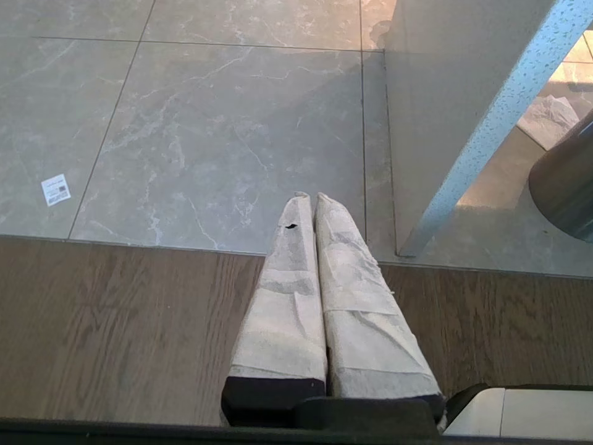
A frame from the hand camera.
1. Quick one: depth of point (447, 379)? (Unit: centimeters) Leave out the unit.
71.3
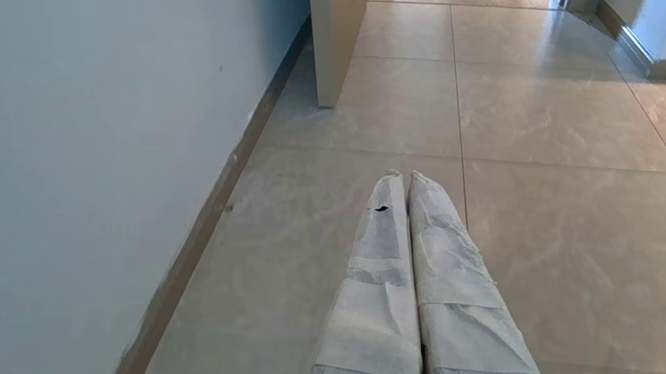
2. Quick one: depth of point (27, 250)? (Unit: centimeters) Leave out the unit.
57.3
